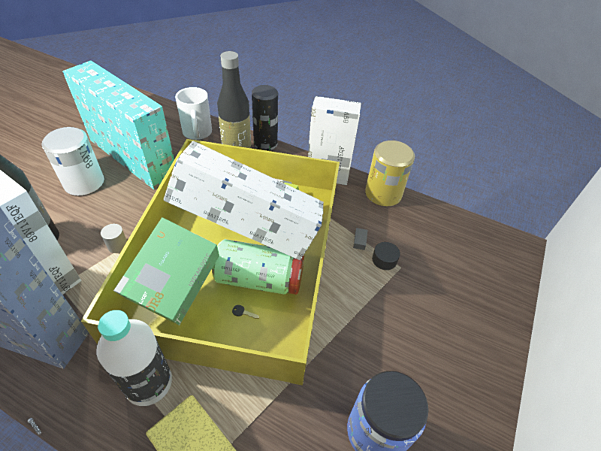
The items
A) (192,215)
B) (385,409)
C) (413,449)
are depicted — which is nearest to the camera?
(385,409)

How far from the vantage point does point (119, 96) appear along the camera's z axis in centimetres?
74.1

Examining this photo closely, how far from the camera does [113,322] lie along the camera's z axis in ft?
1.466

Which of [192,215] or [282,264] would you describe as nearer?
[282,264]

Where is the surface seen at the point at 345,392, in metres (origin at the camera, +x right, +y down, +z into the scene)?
(0.063, 0.232, 0.579)

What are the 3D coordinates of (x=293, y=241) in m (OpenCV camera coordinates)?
(-0.011, 0.024, 0.620)

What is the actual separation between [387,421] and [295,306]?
9.83 inches

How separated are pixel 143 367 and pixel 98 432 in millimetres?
133

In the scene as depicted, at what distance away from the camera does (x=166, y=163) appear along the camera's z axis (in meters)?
0.808

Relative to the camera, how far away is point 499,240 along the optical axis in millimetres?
778

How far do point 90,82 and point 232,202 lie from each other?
40.8cm

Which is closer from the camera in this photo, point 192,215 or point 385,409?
point 385,409

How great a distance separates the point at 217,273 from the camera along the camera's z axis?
63.8cm

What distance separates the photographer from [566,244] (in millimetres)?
671

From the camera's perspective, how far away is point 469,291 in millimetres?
700

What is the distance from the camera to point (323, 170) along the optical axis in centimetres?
80.5

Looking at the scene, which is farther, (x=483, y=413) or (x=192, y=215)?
(x=192, y=215)

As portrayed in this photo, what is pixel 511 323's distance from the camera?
664mm

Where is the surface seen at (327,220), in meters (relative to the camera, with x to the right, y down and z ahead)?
(0.045, -0.008, 0.688)

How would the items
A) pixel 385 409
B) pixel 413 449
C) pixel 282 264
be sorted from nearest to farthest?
pixel 385 409, pixel 413 449, pixel 282 264

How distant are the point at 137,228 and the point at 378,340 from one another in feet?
1.351

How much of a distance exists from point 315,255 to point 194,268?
236 millimetres

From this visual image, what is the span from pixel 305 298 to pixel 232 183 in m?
0.223
